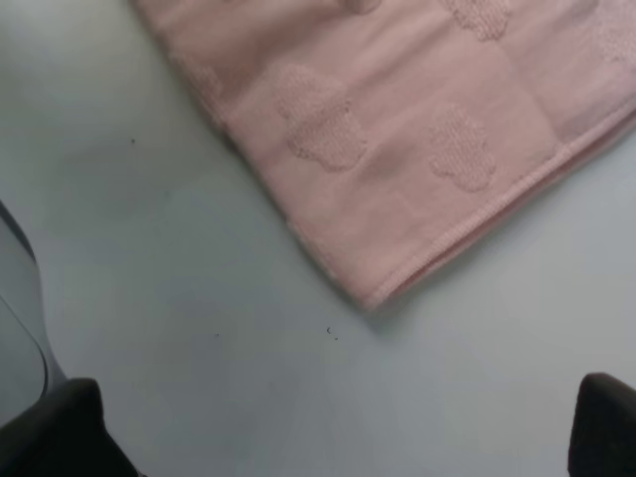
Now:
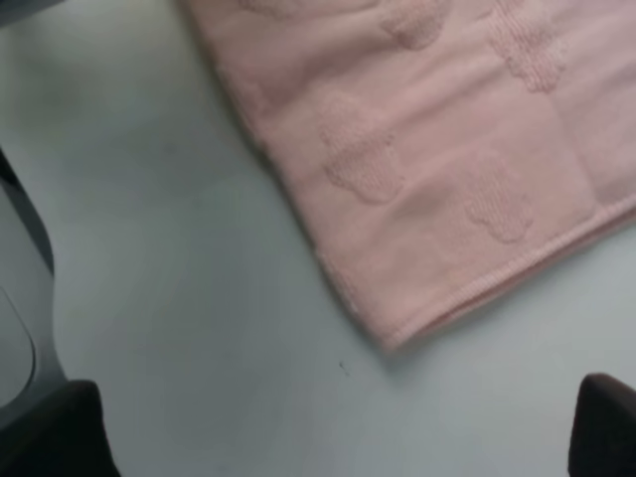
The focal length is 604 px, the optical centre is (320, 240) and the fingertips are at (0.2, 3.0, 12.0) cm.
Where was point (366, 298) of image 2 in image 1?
[342, 263]
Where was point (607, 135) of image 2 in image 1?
[561, 74]
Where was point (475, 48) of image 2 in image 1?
[422, 4]
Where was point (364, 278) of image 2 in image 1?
[338, 244]
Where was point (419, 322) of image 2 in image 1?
[397, 279]
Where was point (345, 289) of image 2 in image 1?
[321, 257]
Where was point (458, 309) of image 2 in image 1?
[434, 262]
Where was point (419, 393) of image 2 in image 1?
[407, 346]
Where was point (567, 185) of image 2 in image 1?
[527, 127]
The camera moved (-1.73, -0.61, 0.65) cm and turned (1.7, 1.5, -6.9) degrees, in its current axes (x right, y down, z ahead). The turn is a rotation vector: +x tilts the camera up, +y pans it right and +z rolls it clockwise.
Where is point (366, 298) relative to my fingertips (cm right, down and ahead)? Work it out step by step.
Match in image 1: (342, 263)
Lens distortion: small
Corrected for the turn = (342, 263) rotated by (-1.7, -1.5, 6.9) degrees = (322, 282)
Parallax in x = 322 - 366 = -44 px
Pixels from centre = 322 - 320 = 2 px
Depth = (focal length · move right - pixels from centre · move ahead) / parallax = (604 · (-1.73) - 2 · 0.65) / (-44) = (-1044.92 - 1.3) / (-44) = -1046.22 / (-44) = 23.8 cm
Right of the camera = (x - centre x) · depth / focal length = (366 - 320) · 23.8 / 604 = 1.8 cm
Down from the camera = (y - centre y) · depth / focal length = (298 - 240) · 23.8 / 604 = 2.3 cm
From the fingertips = (right, down, depth) - fingertips = (1.8, 2.3, 23.8) - (0.2, 3.0, 12.0) = (1.6, -0.7, 11.8) cm
Is that point where the fingertips would close? no
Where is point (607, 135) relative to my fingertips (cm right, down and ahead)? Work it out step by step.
Match in image 1: (561, 74)
Lens distortion: small
Corrected for the turn = (561, 74) rotated by (-1.7, -1.5, 6.9) degrees = (558, 123)
Parallax in x = 558 - 607 = -49 px
Pixels from centre = 558 - 320 = 238 px
Depth = (focal length · move right - pixels from centre · move ahead) / parallax = (604 · (-1.73) - 238 · 0.65) / (-49) = (-1044.92 - 154.7) / (-49) = -1199.62 / (-49) = 24.5 cm
Right of the camera ≈ 11.5 cm
Down from the camera ≈ -4.2 cm
From the fingertips = (right, down, depth) - fingertips = (11.5, -4.2, 24.5) - (0.2, 3.0, 12.0) = (11.3, -7.2, 12.5) cm
Is that point where the fingertips would close? no
